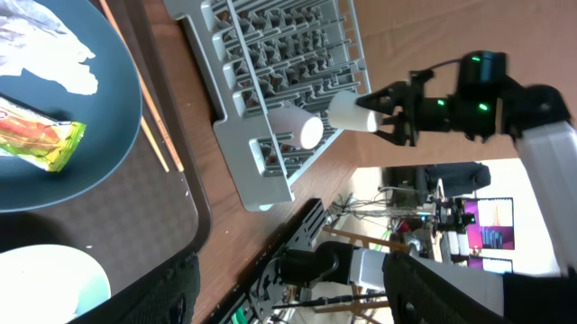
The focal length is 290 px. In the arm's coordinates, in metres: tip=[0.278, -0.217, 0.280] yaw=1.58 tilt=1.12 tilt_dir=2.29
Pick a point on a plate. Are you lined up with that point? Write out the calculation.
Plate: pixel (34, 188)
Where the gripper would land if lowered straight down: (6, 230)
Gap right in the picture ≈ 0.007 m
Gap up in the picture ≈ 0.035 m
Picture right, in the arm's axes = (cos(yaw), sin(yaw)) = (cos(1.58), sin(1.58)) = (-0.009, 1.000)
Picture up, in the arm's axes = (-sin(yaw), cos(yaw)) = (-1.000, -0.009)
Move = gap right × picture right + gap up × picture up = 0.007 × (-0.009, 1.000) + 0.035 × (-1.000, -0.009) = (-0.035, 0.007) m
New position = tip + move = (0.278, -0.217) + (-0.035, 0.007) = (0.243, -0.210) m
Length of the move = √((-0.035)² + 0.007²) = 0.036 m
Lined up (within 0.02 m)? 0.036 ≥ 0.02, so no
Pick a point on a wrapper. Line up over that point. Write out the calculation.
Wrapper: pixel (41, 139)
Where the gripper would land if lowered straight down: (6, 230)
Gap right in the picture ≈ 0.008 m
Gap up in the picture ≈ 0.078 m
Picture right, in the arm's axes = (cos(yaw), sin(yaw)) = (cos(1.58), sin(1.58)) = (-0.009, 1.000)
Picture up, in the arm's axes = (-sin(yaw), cos(yaw)) = (-1.000, -0.009)
Move = gap right × picture right + gap up × picture up = 0.008 × (-0.009, 1.000) + 0.078 × (-1.000, -0.009) = (-0.078, 0.007) m
New position = tip + move = (0.278, -0.217) + (-0.078, 0.007) = (0.200, -0.210) m
Length of the move = √((-0.078)² + 0.007²) = 0.078 m
Lined up before moving (within 0.02 m)? 0.078 ≥ 0.02, so no
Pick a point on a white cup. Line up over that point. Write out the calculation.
White cup: pixel (291, 118)
Where the gripper would land if lowered straight down: (6, 230)
Gap right in the picture ≈ 0.314 m
Gap up in the picture ≈ 0.174 m
Picture right, in the arm's axes = (cos(yaw), sin(yaw)) = (cos(1.58), sin(1.58)) = (-0.009, 1.000)
Picture up, in the arm's axes = (-sin(yaw), cos(yaw)) = (-1.000, -0.009)
Move = gap right × picture right + gap up × picture up = 0.314 × (-0.009, 1.000) + 0.174 × (-1.000, -0.009) = (-0.177, 0.312) m
New position = tip + move = (0.278, -0.217) + (-0.177, 0.312) = (0.101, 0.095) m
Length of the move = √((-0.177)² + 0.312²) = 0.359 m
Lined up before moving (within 0.02 m)? 0.359 ≥ 0.02, so no
